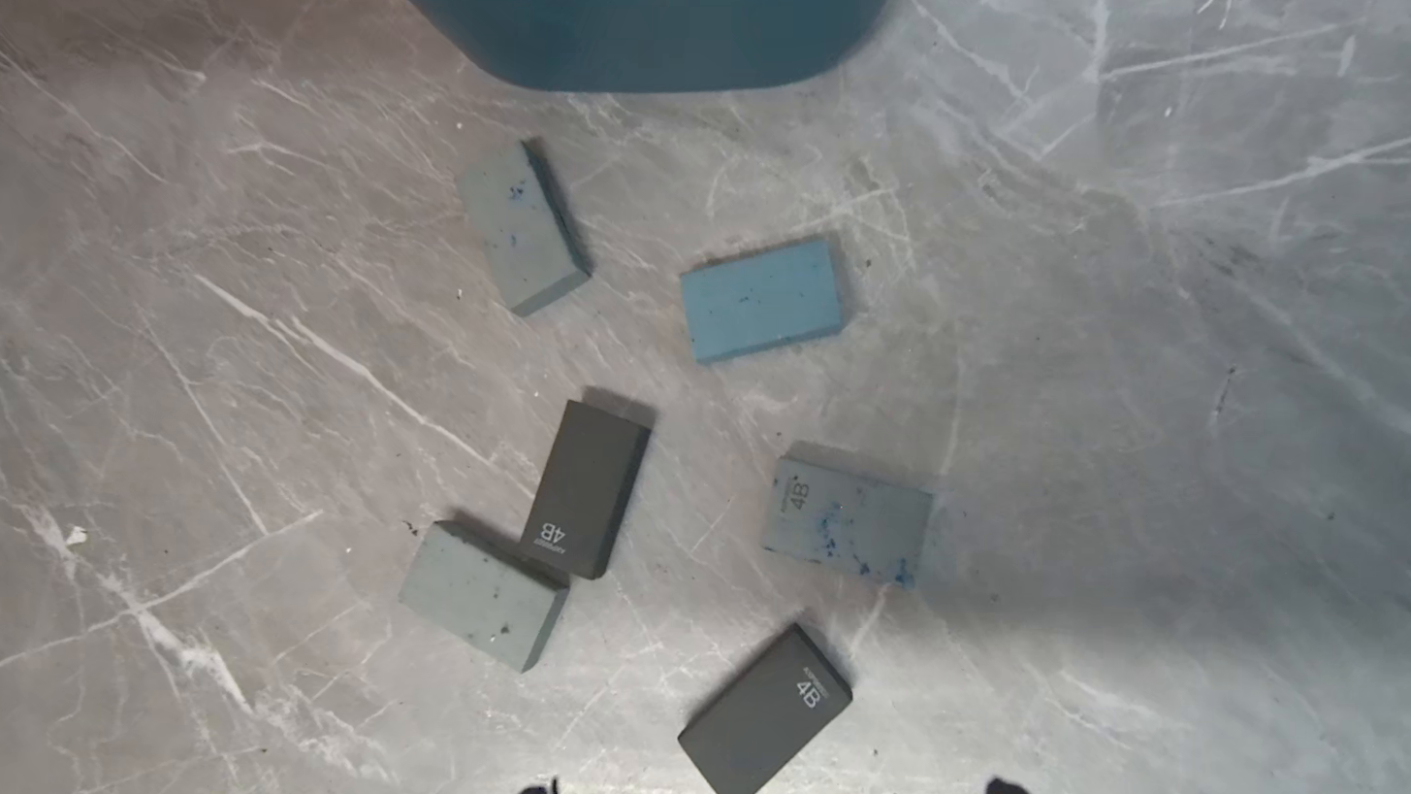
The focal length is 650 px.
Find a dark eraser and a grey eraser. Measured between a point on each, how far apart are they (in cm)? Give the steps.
Dark eraser: pixel (789, 693), depth ≈ 18.0 cm
Grey eraser: pixel (473, 588), depth ≈ 19.2 cm
Offset in the image plane ≈ 9.6 cm
Depth offset = 19.2 - 18.0 = 1.2 cm
Total distance = √(offset in the image plane² + depth offset²) = √(9.6² + 1.2²) = 9.7 cm
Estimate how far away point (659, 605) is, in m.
0.195
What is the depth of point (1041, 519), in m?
0.184
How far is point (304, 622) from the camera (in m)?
0.208
